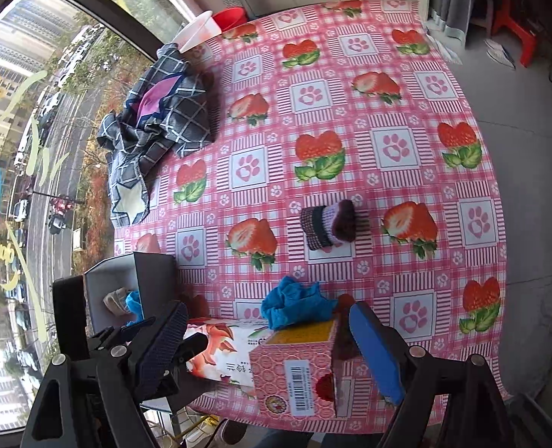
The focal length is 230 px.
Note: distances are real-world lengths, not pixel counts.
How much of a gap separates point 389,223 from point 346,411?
0.292 m

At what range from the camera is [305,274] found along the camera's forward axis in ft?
1.086

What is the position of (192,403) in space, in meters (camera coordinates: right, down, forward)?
(-0.162, 0.348, 0.337)

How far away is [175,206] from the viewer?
0.428 m

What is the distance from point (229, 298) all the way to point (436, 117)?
1.531 ft

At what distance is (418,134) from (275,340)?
362mm

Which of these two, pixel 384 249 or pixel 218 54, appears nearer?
pixel 384 249

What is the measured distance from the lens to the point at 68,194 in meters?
2.645

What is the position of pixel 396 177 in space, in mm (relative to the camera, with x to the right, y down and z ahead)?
(179, -71, 310)

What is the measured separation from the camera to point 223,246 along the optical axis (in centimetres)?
38.0

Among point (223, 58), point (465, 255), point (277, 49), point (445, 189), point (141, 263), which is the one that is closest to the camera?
point (465, 255)

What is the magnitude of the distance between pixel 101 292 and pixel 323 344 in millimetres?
484

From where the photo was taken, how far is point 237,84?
0.431 metres

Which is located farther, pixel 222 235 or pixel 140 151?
pixel 140 151

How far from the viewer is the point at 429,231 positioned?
284 mm

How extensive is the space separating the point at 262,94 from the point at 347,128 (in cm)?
18.1

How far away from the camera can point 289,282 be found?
12.18 inches

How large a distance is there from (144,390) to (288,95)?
0.451 m

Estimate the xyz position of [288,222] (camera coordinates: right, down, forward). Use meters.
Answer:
(0.019, -0.002, 0.353)

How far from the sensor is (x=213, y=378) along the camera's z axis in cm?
28.4

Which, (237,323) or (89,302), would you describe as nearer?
(237,323)

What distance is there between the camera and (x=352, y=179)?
33.2cm

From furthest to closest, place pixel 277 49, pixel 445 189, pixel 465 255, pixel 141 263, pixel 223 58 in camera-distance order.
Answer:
pixel 223 58
pixel 277 49
pixel 141 263
pixel 445 189
pixel 465 255
